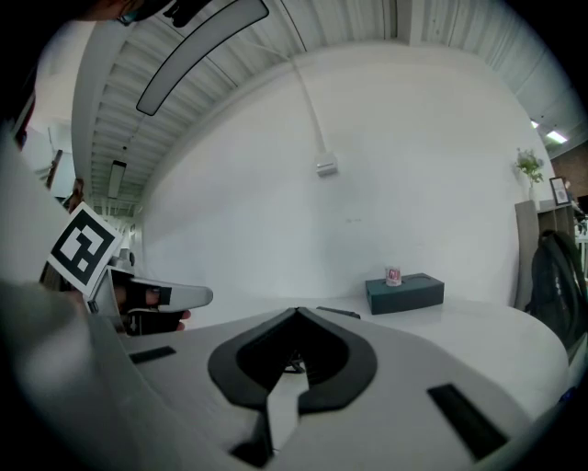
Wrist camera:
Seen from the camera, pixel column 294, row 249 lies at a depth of 62 cm.
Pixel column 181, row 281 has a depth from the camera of 98 cm.
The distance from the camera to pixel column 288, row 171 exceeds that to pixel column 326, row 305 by 15 cm.
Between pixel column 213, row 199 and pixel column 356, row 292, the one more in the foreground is pixel column 356, row 292.
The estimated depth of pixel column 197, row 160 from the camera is 95 cm.
